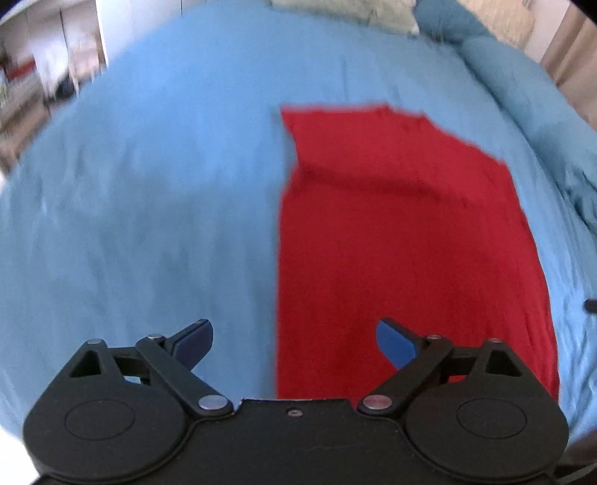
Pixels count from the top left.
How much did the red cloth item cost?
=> Can't tell from the photo.
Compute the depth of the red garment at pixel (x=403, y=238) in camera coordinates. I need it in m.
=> Looks like 0.317 m.
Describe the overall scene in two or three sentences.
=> A red piece of fabric, which looks like a garment, is spread out on a bed with a blue cover. Pillows lie at the far end of the bed, and some clutter is visible in the upper left background. The black jaws of a gripper reach in from the bottom edge.
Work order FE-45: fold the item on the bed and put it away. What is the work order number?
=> FE-45
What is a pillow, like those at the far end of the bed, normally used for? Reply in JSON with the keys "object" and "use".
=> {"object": "pillow", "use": "supporting the head while resting or sleeping"}
